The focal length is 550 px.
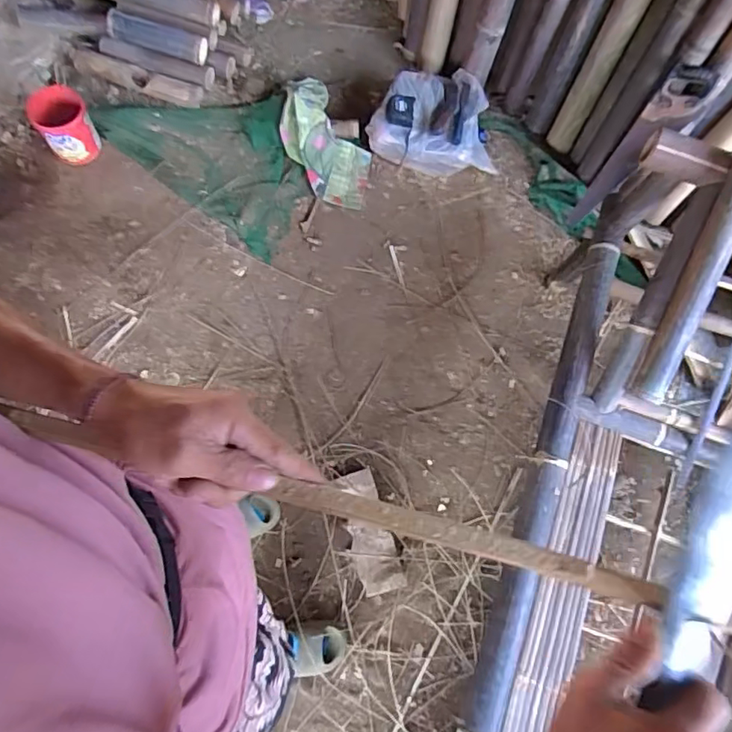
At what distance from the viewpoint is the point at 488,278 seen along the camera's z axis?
158.3 centimetres

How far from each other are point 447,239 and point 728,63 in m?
0.763

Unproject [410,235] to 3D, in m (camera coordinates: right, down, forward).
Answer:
(0.129, -0.378, 1.603)

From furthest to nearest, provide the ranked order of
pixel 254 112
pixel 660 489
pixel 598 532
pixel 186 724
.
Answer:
pixel 254 112
pixel 660 489
pixel 598 532
pixel 186 724

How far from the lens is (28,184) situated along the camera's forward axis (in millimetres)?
1502

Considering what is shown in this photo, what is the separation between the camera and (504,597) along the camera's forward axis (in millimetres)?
1072

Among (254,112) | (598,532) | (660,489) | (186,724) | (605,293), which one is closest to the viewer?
(186,724)

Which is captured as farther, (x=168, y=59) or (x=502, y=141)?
(x=502, y=141)

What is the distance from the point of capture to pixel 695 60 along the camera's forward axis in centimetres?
132.6

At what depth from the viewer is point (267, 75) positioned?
164.9 cm

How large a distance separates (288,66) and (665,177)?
3.954ft

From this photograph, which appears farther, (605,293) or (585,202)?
(585,202)

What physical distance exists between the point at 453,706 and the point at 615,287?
115.2 cm

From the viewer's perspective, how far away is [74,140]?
1443 mm

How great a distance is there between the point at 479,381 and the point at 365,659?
745 mm

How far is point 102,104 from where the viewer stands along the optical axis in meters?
1.600

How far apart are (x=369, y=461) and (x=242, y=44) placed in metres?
1.341

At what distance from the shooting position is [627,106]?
1.484 meters

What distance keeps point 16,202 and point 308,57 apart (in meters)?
0.956

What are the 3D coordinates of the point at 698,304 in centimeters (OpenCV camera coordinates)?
(63.5, -11.8, 105.8)

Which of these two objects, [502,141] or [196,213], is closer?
[196,213]

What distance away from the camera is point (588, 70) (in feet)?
4.975

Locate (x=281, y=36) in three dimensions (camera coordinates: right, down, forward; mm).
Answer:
(-265, -1032, 1732)
